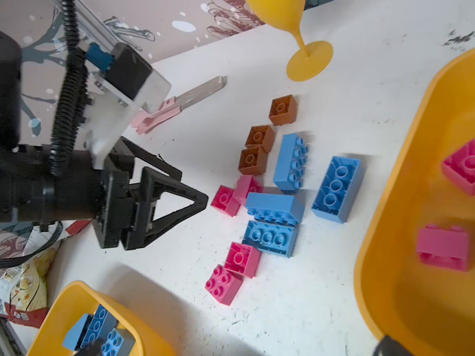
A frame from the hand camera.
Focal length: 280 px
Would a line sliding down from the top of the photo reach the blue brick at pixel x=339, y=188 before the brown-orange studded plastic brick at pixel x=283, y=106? no
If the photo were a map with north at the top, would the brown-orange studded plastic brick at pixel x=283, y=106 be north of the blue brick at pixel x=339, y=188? yes
